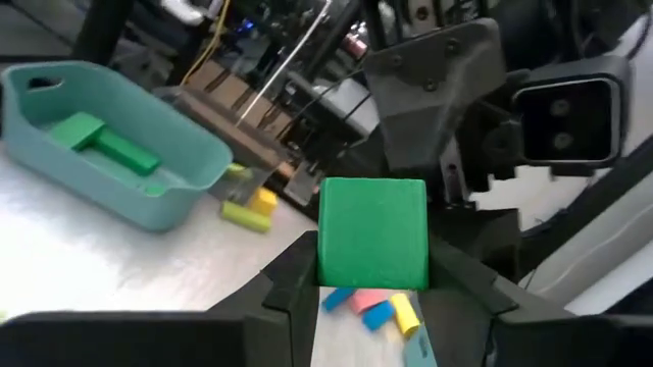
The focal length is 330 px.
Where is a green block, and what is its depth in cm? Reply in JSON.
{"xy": [374, 231], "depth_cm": 8.1}
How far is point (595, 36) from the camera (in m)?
0.18
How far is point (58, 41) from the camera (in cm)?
225.8
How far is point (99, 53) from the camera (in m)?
1.54
